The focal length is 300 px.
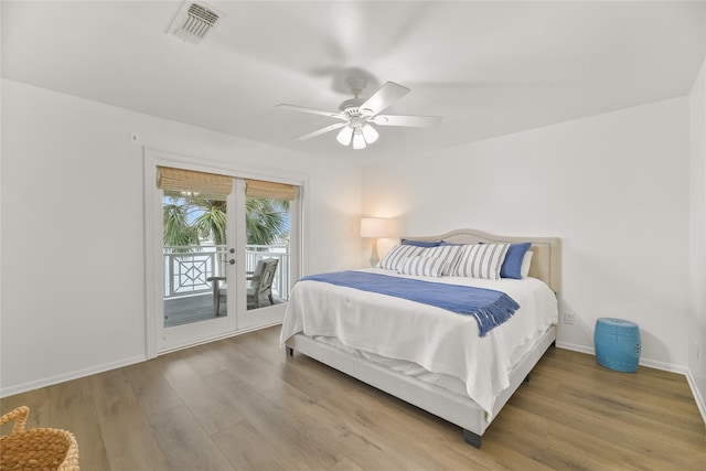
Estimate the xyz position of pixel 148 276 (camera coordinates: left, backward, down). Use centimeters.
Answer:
(197, -287, 39)

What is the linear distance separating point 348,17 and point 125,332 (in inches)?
124

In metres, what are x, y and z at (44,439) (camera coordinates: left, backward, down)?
(1.20, -1.16, 0.80)

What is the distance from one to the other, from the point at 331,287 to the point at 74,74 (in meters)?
2.48

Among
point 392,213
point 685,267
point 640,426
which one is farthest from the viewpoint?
point 392,213

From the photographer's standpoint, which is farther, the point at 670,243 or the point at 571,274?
the point at 571,274

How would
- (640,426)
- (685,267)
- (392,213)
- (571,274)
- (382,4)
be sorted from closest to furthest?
(382,4), (640,426), (685,267), (571,274), (392,213)

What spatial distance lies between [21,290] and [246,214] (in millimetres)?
1989

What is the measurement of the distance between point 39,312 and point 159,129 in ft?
6.06

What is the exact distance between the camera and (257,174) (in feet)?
12.1

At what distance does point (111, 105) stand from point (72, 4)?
1.34 metres

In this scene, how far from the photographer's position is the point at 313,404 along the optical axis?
6.89 feet

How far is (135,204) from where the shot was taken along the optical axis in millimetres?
2812

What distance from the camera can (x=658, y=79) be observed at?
224cm

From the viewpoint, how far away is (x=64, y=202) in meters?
2.45

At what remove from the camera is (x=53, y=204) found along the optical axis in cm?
240

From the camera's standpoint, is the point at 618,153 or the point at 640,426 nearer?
the point at 640,426

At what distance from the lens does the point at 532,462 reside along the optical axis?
1556mm

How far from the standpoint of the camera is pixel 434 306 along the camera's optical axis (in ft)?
6.35

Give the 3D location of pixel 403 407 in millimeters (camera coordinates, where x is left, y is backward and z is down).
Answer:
(-348, -2066, 1193)

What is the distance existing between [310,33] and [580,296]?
3.35m

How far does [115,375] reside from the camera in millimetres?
2531

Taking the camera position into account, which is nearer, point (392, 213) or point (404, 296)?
point (404, 296)
